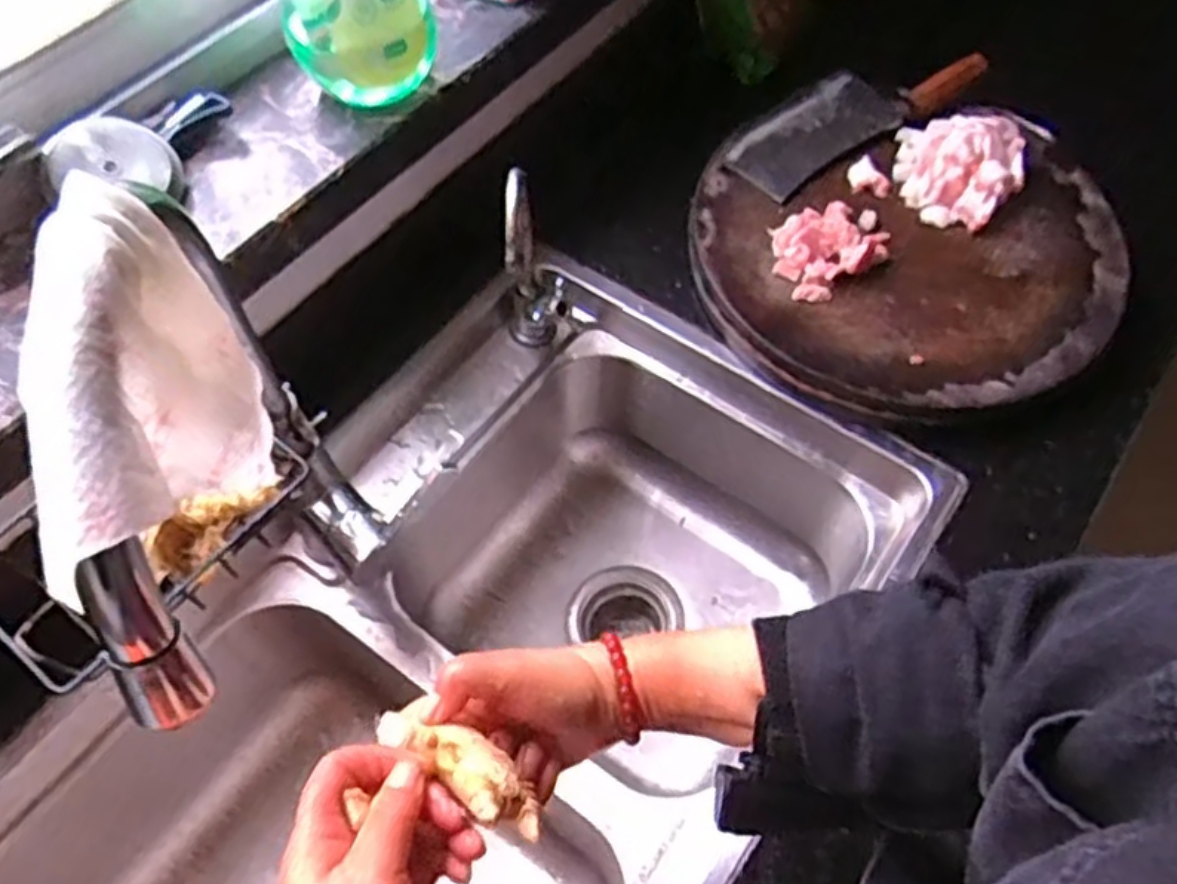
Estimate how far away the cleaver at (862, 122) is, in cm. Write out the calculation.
Edge pixels: (753, 186), (976, 52)
Real span ≈ 25.0 cm
Span in the image = √((976 - 753)² + (186 - 52)²) = 260 px
Focal length ≈ 910 px
Depth = focal length · real span / span in the image = 910 · 25.0 / 260 = 87.5 cm
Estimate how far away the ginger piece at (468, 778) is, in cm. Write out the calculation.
Edge pixels: (383, 714), (537, 839)
Real span ≈ 8.9 cm
Span in the image = √((537 - 383)² + (839 - 714)²) = 198 px
Depth = focal length · real span / span in the image = 910 · 8.9 / 198 = 40.9 cm
